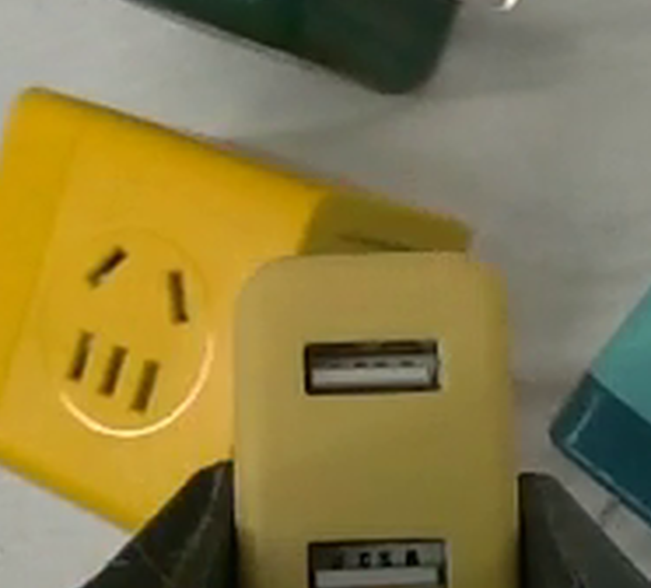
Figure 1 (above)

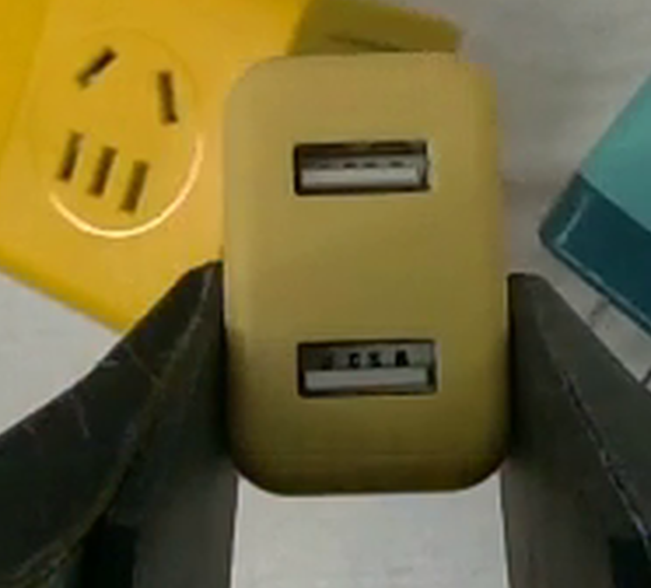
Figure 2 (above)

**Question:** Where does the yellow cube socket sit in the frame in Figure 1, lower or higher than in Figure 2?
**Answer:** Lower

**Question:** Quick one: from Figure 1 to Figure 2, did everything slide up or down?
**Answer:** Up

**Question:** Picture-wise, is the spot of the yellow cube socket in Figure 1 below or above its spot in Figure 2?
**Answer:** Below

